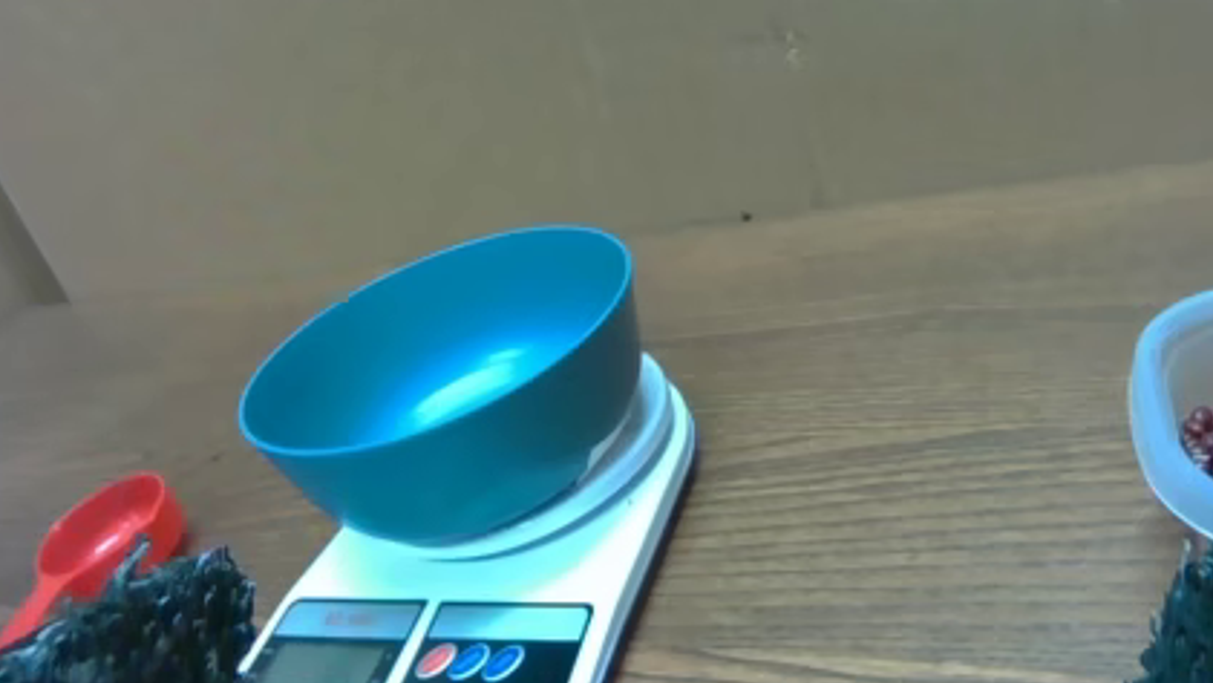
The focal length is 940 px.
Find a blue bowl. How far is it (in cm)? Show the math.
Position in the image: (465, 459)
Endpoints: (289, 478), (632, 306)
Size in the image = √((632 - 289)² + (478 - 306)²) = 384 px
Physical size ≈ 13.7 cm
Depth = focal length · physical size / size in the image = 940 · 13.7 / 384 = 33.5 cm
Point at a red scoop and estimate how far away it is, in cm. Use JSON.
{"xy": [131, 511], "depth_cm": 49.0}
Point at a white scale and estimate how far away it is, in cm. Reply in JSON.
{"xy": [433, 655], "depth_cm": 33.7}
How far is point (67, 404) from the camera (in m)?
0.709
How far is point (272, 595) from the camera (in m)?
0.428
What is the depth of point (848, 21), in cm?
57.9
